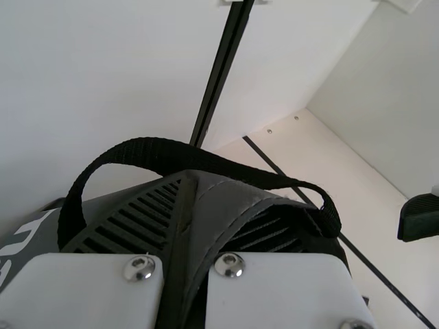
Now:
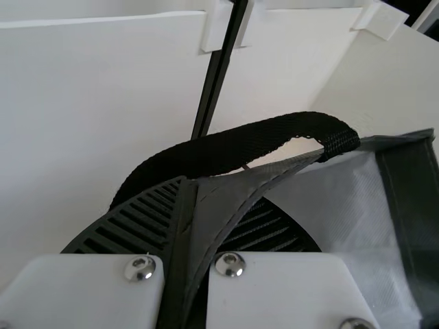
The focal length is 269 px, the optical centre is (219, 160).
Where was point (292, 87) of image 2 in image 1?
[306, 61]
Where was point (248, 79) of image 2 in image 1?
[265, 45]
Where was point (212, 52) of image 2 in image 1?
[233, 4]
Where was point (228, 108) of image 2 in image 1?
[241, 77]
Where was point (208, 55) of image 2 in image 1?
[228, 8]
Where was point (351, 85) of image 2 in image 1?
[366, 62]
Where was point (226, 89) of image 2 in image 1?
[241, 54]
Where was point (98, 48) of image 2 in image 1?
out of view
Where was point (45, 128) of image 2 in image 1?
[43, 77]
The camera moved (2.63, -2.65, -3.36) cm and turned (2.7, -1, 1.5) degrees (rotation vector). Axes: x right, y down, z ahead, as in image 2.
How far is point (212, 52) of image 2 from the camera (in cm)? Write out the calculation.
Match in image 1: (233, 4)
Lens distortion: small
Corrected for the turn = (233, 4) rotated by (-2.7, 1, -1.5) degrees = (233, 20)
Disparity in y = 20 − 52 = -32 px
Pixels from centre = 20 − 160 = -140 px
Depth = (focal length × move down − pixels from centre × move ahead) / disparity = (269 × (-2.65) − (-140) × (-3.36)) / (-32) = (-712.85 − 470.4) / (-32) = -1183.25 / (-32) = 37.0 cm
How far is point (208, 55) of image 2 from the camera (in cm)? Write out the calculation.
Match in image 1: (228, 8)
Lens distortion: small
Corrected for the turn = (228, 8) rotated by (-2.7, 1, -1.5) degrees = (229, 24)
Disparity in y = 24 − 55 = -31 px
Pixels from centre = 24 − 160 = -136 px
Depth = (focal length × move down − pixels from centre × move ahead) / disparity = (269 × (-2.65) − (-136) × (-3.36)) / (-31) = (-712.85 − 456.96) / (-31) = -1169.81 / (-31) = 37.7 cm
